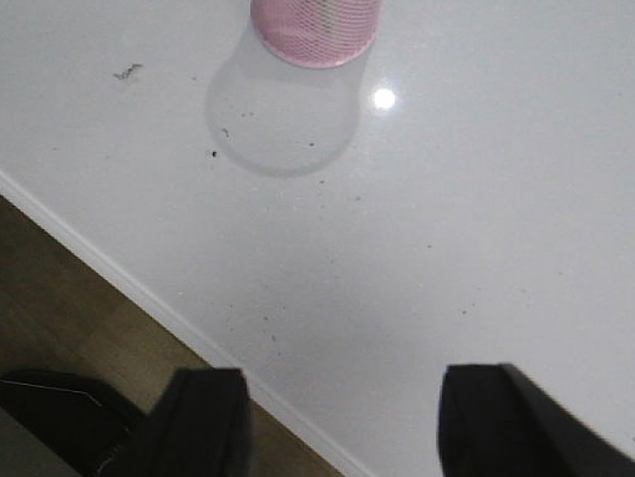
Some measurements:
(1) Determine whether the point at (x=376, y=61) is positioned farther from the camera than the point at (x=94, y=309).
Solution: no
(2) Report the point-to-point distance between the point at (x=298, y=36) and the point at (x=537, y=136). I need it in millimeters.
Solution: 159 mm
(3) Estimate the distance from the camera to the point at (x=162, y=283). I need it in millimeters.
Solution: 337 mm
